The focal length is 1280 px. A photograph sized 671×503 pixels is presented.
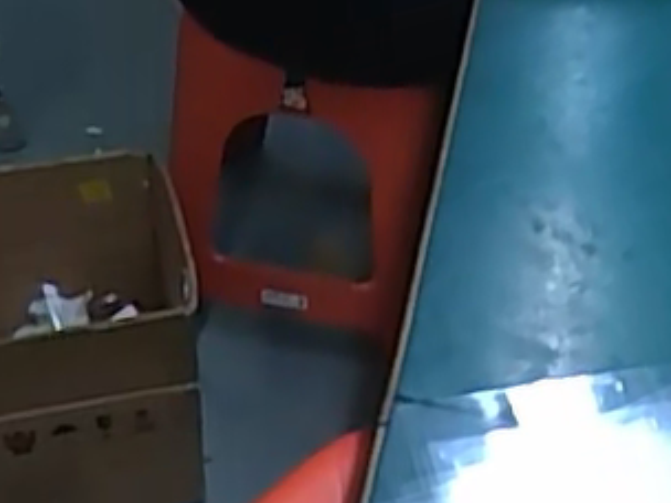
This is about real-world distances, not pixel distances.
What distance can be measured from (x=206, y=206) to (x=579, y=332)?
0.778 m

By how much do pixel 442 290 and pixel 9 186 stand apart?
2.205 feet

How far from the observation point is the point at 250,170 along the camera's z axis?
1680 millimetres

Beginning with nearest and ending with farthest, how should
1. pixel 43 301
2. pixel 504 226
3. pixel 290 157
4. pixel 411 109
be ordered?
pixel 504 226 → pixel 411 109 → pixel 43 301 → pixel 290 157

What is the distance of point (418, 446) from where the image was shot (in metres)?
0.678

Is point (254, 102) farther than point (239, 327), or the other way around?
point (239, 327)

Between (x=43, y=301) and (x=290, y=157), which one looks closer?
(x=43, y=301)

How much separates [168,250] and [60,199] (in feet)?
0.457

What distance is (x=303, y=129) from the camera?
5.356ft

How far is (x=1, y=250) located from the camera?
1.338 metres

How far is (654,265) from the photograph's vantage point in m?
0.758

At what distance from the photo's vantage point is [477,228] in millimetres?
786

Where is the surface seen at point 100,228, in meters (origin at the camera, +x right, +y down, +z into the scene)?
(-0.253, -0.025, 1.365)

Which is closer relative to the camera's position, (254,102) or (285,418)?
(254,102)

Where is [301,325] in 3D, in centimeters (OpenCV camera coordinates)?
(-3.9, 8.4, 146.0)

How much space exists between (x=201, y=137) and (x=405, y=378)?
719 mm

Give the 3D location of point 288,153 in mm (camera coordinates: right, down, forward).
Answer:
(-61, -126, 1638)

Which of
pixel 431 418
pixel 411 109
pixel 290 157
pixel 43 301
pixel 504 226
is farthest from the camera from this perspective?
pixel 290 157

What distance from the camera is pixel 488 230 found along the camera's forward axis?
78.5 cm

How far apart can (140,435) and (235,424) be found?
18.6 centimetres

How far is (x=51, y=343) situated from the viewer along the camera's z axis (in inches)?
46.15

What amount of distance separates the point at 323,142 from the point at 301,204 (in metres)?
0.097

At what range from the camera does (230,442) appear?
4.793 ft
